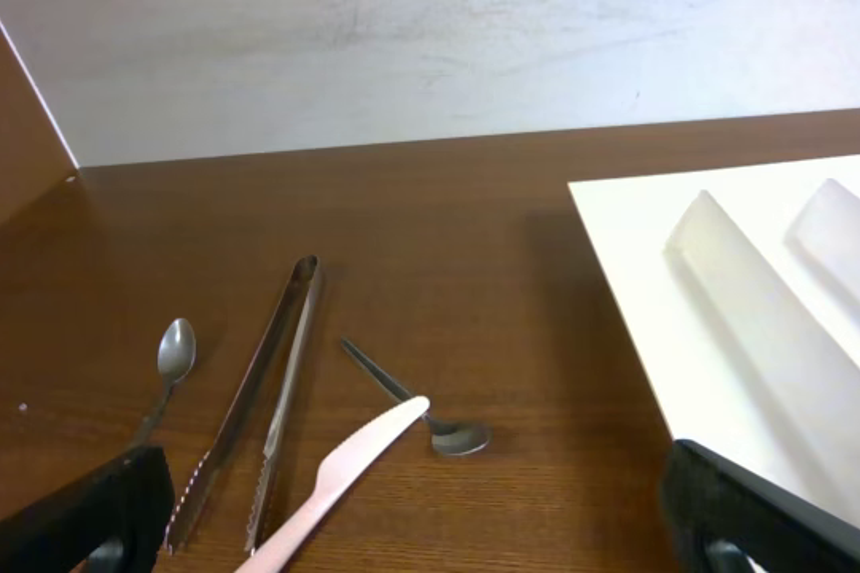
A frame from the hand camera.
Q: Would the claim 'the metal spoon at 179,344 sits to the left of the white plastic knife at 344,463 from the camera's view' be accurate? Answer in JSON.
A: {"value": "yes"}
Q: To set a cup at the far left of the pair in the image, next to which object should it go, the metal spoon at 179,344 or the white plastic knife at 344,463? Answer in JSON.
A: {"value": "the metal spoon"}
